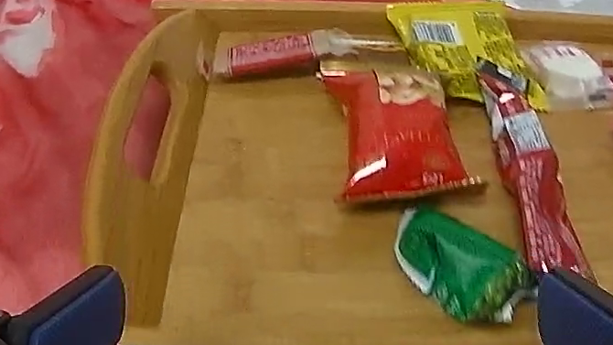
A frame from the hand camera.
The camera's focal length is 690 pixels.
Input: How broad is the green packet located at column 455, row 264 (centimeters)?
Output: Approximately 3.1 cm
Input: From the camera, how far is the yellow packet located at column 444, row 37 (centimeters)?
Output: Approximately 38.2 cm
